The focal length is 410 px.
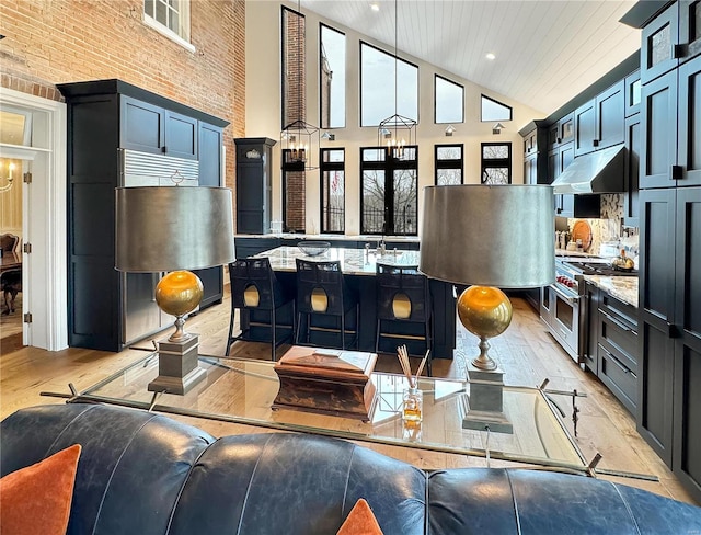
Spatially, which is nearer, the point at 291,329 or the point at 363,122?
the point at 291,329

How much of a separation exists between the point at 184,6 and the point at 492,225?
685 centimetres

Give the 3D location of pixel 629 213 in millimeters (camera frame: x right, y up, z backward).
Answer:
(2572, 500, -3777)

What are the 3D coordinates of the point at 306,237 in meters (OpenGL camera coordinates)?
(-0.82, 0.56, -7.59)

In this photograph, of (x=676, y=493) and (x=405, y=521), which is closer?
(x=405, y=521)

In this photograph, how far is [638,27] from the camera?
2512 millimetres

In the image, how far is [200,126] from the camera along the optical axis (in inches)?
217

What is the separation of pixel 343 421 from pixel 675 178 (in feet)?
6.83

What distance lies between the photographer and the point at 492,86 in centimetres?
702

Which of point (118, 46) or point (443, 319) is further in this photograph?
point (118, 46)

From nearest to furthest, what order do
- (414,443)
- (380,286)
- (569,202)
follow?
(414,443)
(380,286)
(569,202)

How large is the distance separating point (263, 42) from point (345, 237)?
416 centimetres

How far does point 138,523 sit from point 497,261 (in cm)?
111

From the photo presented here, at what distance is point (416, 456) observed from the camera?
95.3 inches

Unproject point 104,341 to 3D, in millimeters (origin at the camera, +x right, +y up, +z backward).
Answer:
(-2546, -766, -4238)

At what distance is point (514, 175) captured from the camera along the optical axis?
7.36 metres

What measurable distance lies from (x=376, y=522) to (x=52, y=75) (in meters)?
4.96

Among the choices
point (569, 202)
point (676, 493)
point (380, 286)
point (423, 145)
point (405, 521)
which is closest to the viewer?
point (405, 521)

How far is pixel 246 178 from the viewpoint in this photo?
7.78 metres

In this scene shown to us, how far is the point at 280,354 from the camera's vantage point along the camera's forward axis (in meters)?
4.14

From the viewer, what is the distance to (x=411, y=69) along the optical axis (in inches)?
301

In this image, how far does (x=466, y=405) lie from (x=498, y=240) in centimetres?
77

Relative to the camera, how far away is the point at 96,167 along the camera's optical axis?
13.6 feet
